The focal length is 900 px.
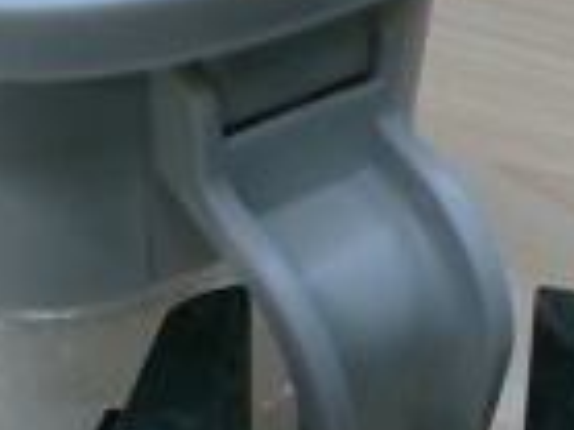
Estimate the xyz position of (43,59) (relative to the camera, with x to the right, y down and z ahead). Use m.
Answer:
(-0.020, -0.013, 0.077)

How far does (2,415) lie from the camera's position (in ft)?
0.422

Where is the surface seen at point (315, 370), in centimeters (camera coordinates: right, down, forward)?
(0.3, 1.3, 7.7)

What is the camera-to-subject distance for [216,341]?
0.087m

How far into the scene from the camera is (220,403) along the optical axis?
76 millimetres

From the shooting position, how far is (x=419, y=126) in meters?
0.228

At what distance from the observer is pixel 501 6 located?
0.264m

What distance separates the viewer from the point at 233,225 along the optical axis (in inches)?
3.08

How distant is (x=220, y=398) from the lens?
0.253 ft

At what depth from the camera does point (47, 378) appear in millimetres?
109
